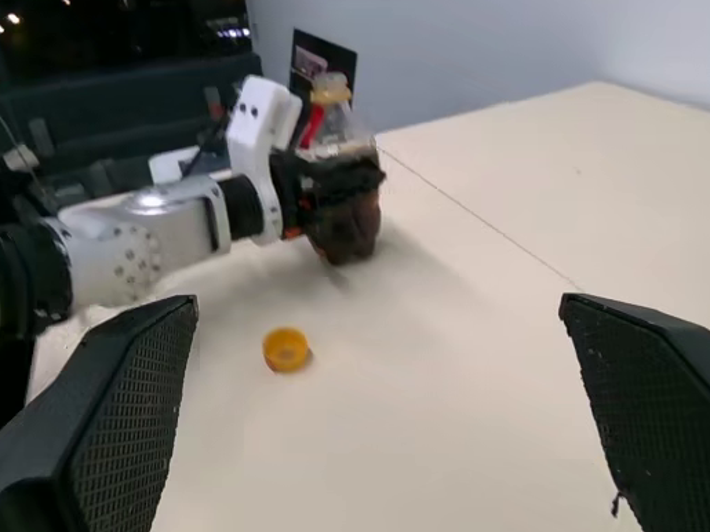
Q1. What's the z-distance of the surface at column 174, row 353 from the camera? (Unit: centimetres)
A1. ~8.8 centimetres

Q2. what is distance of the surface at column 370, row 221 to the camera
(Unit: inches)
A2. ~17.4 inches

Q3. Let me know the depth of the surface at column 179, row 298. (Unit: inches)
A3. ~3.8 inches

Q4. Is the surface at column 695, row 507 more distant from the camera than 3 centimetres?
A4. Yes

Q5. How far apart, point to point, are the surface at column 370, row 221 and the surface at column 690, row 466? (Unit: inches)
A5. ~14.9 inches

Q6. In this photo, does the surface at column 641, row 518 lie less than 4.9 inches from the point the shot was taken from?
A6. Yes

